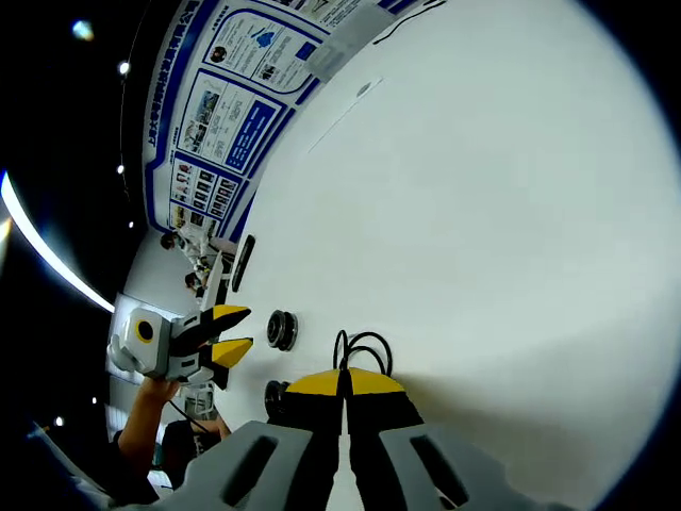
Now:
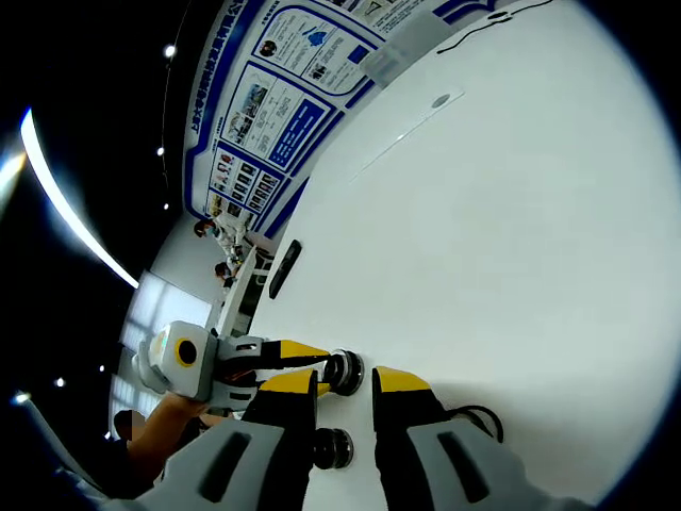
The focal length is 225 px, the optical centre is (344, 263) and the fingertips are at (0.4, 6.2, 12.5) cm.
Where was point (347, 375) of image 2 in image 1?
[282, 331]
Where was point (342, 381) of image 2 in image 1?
[278, 337]
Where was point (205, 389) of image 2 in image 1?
[164, 363]
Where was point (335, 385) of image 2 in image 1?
[274, 342]
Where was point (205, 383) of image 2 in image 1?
[163, 358]
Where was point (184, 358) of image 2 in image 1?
[143, 335]
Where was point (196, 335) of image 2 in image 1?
[151, 317]
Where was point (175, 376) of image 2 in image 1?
[138, 352]
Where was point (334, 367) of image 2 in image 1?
[273, 326]
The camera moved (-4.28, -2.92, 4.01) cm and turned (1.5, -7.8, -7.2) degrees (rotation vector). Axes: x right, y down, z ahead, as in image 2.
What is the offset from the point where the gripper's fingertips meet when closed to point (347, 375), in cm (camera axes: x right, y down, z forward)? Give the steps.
In image 1: (282, 331)
Lens distortion: too large to triangulate
Estimated depth ≈ 17.6 cm
Right of the camera ≈ 0.2 cm
Down from the camera ≈ 9.6 cm
Offset = (right, down, depth) − fingertips = (0.2, 9.6, 17.6) − (0.4, 6.2, 12.5) = (-0.2, 3.4, 5.1) cm
Between the fingers? no
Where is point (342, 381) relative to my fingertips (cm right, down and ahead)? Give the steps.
In image 1: (278, 337)
Lens distortion: too large to triangulate
Estimated depth ≈ 17.4 cm
Right of the camera ≈ -0.2 cm
Down from the camera ≈ 10.1 cm
Offset = (right, down, depth) − fingertips = (-0.2, 10.1, 17.4) − (0.4, 6.2, 12.5) = (-0.6, 3.9, 4.9) cm
Between the fingers? no
